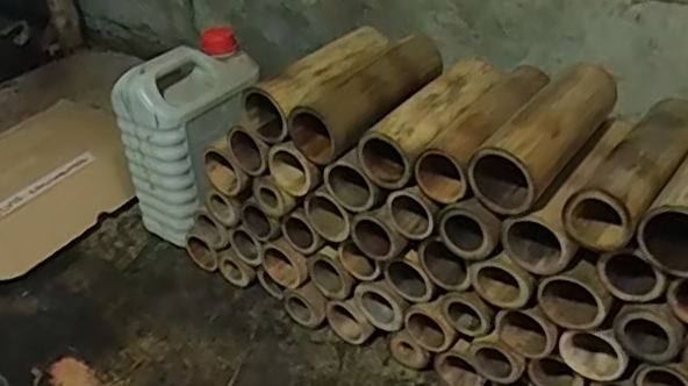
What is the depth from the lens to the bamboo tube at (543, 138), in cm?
55.6
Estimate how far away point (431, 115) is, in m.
0.591
